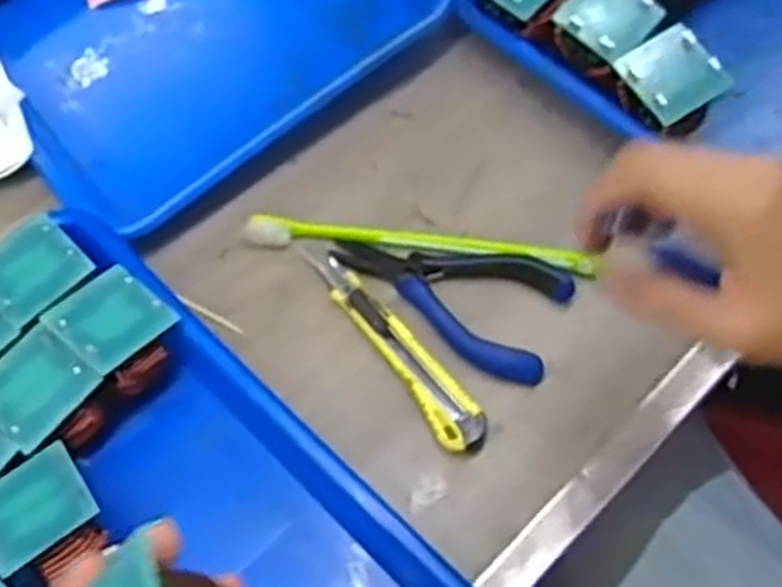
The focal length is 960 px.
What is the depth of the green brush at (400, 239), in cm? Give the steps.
Edge pixels: (243, 228), (601, 262)
True size parallel to the image plane ≈ 18.8 cm
Size in the image = √((601 - 243)² + (262 - 228)²) = 360 px
Distance = focal length · true size / size in the image = 960 · 18.8 / 360 = 50.1 cm
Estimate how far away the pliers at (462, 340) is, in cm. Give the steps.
Edge pixels: (330, 248), (541, 381)
True size parallel to the image plane ≈ 12.7 cm
Size in the image = √((541 - 330)² + (381 - 248)²) = 249 px
Distance = focal length · true size / size in the image = 960 · 12.7 / 249 = 49.0 cm
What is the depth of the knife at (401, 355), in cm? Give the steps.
Edge pixels: (307, 244), (465, 454)
True size parallel to the image plane ≈ 13.1 cm
Size in the image = √((465 - 307)² + (454 - 244)²) = 263 px
Distance = focal length · true size / size in the image = 960 · 13.1 / 263 = 47.8 cm
